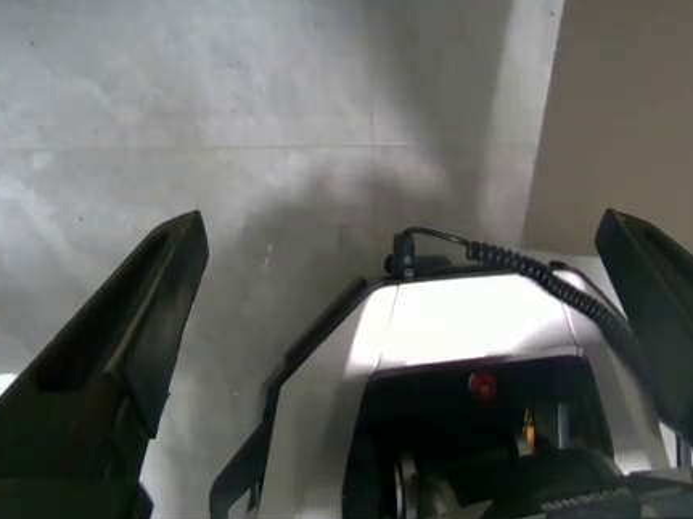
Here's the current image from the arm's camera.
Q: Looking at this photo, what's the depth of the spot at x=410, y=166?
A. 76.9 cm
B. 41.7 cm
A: A
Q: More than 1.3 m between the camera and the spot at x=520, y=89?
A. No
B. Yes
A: A
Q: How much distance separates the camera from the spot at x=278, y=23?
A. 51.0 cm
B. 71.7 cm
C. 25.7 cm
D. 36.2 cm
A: B
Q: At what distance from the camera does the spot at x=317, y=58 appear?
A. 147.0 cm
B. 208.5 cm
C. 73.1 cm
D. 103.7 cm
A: C
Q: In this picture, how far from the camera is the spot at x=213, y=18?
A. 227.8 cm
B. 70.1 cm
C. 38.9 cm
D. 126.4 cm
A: B
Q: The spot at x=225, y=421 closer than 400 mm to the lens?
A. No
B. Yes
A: A
